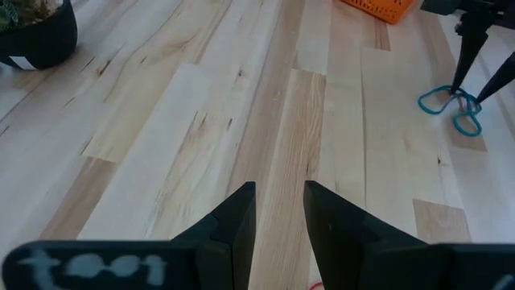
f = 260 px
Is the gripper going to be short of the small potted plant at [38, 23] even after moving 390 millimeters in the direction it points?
no

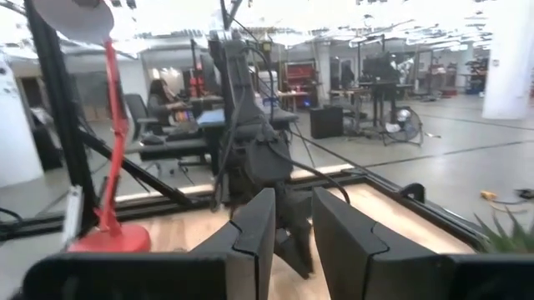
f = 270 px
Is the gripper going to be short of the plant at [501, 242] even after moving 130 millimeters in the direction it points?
yes

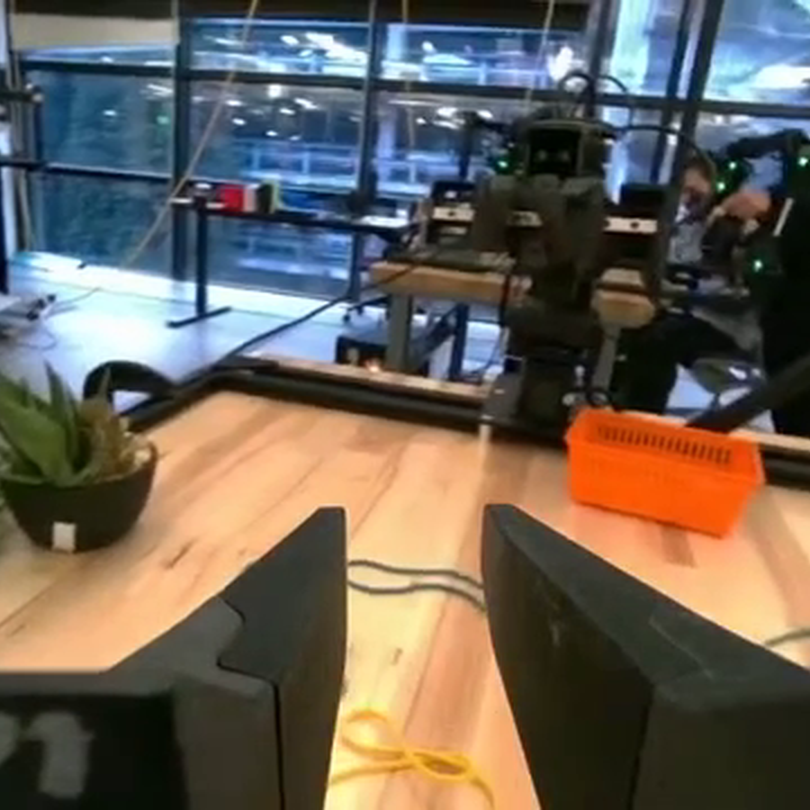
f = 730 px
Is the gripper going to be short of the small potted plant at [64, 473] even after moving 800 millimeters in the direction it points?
no

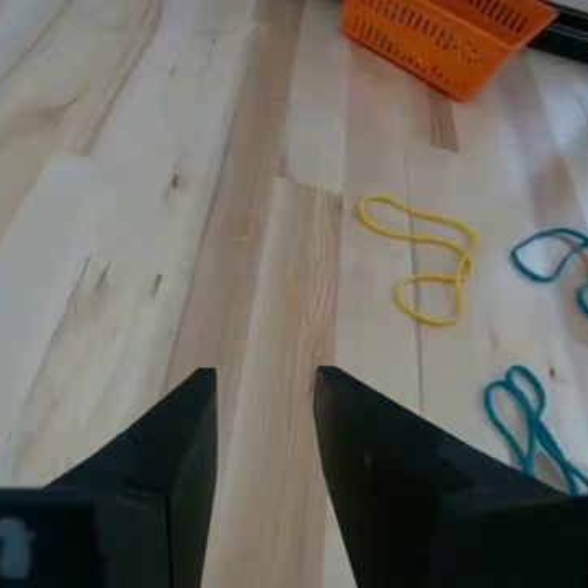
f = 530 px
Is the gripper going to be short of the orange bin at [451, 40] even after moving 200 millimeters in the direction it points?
yes

